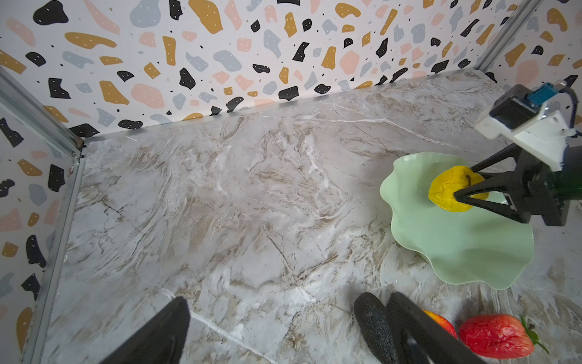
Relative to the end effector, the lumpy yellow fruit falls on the right.
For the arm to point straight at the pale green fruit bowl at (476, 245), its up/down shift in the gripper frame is 5.8in down.
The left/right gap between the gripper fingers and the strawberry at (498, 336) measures 10.8in to the right.
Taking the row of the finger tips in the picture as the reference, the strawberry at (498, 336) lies below it.
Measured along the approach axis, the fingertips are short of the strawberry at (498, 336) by 3.5in.
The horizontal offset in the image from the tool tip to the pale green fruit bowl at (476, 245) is 12.7in to the right.
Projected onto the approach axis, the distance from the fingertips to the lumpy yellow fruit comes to 8.8in.
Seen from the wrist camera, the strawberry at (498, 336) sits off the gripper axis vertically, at 7.4in down.
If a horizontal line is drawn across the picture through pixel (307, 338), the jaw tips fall above it.
